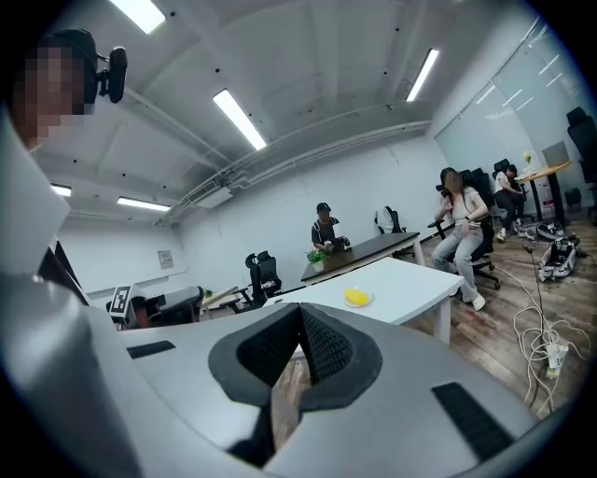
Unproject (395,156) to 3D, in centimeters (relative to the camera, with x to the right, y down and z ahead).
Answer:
(247.0, -200.7, 298.3)

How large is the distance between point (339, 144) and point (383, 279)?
119.46 inches

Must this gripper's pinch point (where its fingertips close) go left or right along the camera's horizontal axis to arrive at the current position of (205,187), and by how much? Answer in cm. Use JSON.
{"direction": "left", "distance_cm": 223.1}

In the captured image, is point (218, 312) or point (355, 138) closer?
point (355, 138)

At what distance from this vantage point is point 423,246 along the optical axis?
2.67m

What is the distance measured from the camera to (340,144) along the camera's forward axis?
2.78 metres

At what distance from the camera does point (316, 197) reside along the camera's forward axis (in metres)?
3.38

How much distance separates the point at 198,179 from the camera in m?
3.20

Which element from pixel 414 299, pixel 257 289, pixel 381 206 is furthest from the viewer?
pixel 381 206

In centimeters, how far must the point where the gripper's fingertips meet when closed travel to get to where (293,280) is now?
349.6

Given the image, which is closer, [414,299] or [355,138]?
[414,299]

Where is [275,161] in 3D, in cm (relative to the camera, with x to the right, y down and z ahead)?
(-61.2, -186.4, 335.7)

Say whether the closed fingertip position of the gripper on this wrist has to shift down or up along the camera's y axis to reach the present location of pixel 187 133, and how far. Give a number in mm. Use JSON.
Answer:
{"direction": "up", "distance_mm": 1987}

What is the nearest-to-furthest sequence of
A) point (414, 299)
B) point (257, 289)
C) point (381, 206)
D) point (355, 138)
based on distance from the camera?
point (414, 299) < point (257, 289) < point (355, 138) < point (381, 206)

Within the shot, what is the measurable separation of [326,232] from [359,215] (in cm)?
152.8

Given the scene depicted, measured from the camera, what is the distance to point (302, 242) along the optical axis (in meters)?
3.41

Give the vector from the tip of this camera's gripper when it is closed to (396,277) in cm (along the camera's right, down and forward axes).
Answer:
(46.3, 15.3, 46.5)

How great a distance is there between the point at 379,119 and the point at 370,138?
0.90m

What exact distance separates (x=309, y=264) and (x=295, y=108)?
3308mm

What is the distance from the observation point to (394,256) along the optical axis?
2.70 metres

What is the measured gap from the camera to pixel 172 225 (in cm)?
406.2

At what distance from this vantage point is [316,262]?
1318 millimetres

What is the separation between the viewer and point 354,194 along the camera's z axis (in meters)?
3.20

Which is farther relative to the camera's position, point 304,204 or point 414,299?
point 304,204

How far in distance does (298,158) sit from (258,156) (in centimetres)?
98.5

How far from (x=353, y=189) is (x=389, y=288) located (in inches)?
123.48

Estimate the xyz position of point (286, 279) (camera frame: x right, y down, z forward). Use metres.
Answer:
(-0.321, 1.150, 3.447)
